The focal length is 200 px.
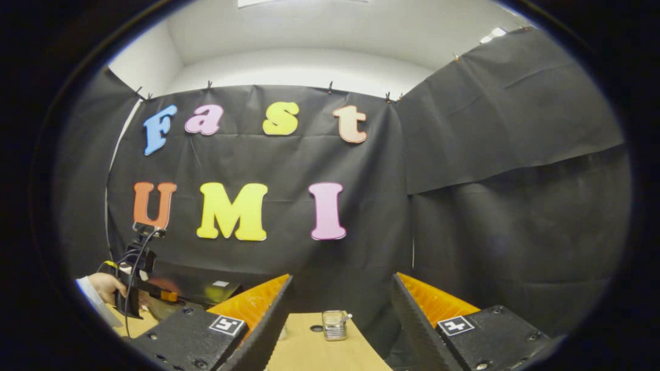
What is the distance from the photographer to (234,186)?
0.874m

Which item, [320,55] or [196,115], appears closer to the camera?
[196,115]

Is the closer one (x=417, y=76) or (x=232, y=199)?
(x=232, y=199)

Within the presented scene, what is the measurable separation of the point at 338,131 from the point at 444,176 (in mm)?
620

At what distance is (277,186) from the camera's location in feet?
3.017

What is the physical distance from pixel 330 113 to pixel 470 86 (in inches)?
30.93

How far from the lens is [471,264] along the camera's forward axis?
0.559 metres

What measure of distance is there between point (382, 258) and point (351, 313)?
1.216ft

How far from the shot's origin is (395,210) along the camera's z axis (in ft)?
3.189

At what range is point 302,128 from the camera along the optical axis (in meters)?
1.030

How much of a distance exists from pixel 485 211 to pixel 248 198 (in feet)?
3.381

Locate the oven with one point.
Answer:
(207, 289)

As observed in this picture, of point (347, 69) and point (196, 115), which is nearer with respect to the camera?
point (196, 115)

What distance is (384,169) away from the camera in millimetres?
1035

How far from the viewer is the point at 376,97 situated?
119.0 centimetres

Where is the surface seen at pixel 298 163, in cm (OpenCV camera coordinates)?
(-15.8, -13.0, 97.0)

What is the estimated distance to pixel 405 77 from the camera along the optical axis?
5.706ft

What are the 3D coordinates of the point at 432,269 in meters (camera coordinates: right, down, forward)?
(0.482, 0.439, 0.743)

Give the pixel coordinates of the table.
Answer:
(328,367)
